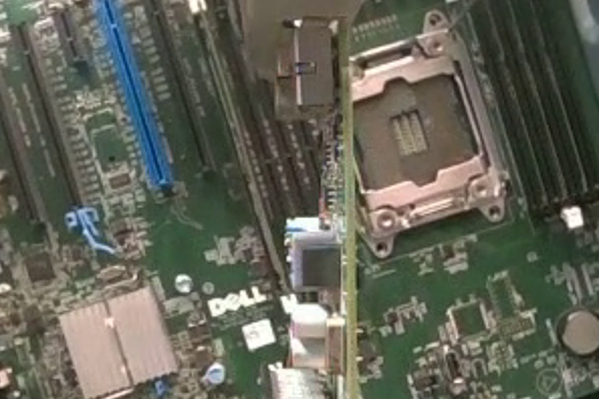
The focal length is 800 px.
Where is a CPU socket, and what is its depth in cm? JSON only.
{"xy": [428, 152], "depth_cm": 37.0}
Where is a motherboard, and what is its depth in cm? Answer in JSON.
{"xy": [105, 178], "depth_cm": 36.8}
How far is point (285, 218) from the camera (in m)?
0.367
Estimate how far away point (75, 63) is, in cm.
36.3
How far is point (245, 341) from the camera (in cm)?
37.2
